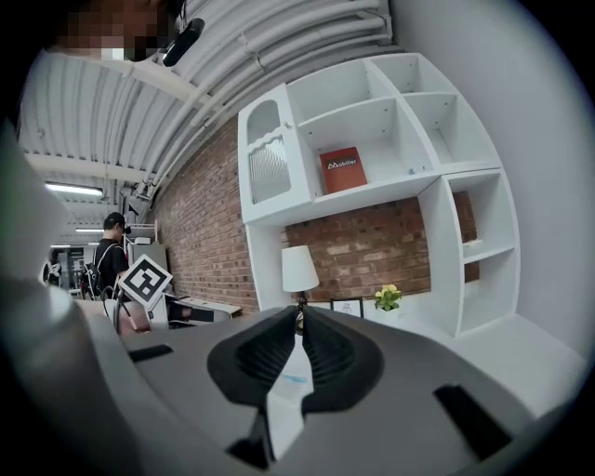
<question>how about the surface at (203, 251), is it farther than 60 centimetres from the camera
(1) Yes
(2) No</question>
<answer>1</answer>
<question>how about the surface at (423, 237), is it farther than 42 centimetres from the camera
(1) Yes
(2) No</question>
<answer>1</answer>
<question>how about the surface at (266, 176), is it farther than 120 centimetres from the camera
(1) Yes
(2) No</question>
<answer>2</answer>
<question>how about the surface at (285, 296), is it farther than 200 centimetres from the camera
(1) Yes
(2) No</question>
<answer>2</answer>
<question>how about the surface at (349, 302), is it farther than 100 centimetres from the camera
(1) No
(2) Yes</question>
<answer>1</answer>
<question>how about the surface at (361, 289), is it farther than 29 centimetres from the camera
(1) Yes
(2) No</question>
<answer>1</answer>
